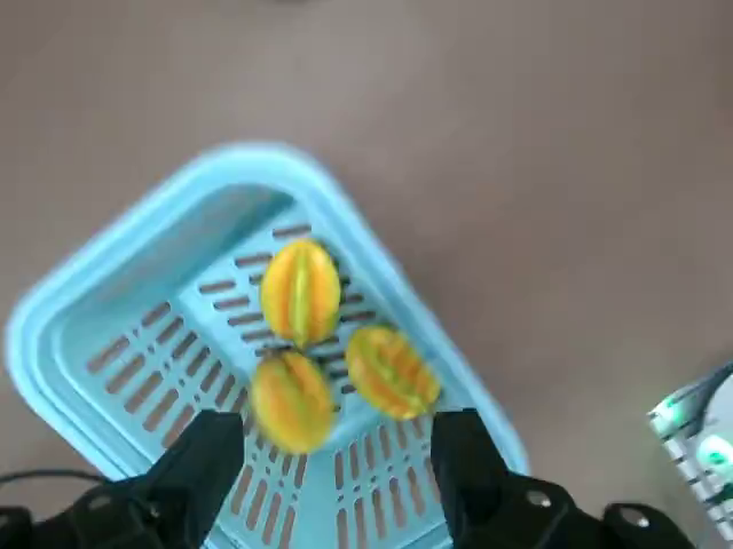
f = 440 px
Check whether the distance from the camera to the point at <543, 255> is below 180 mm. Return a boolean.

False

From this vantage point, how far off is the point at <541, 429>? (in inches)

20.2 in

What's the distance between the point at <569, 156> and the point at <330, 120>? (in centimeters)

23.2 cm

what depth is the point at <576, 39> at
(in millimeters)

398 mm

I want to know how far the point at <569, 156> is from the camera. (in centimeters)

42.7 cm

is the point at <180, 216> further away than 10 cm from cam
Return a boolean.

True

